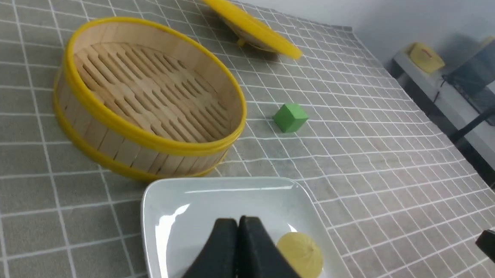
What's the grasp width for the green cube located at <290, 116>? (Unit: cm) roughly 4.7 cm
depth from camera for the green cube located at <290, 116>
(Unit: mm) roughly 597 mm
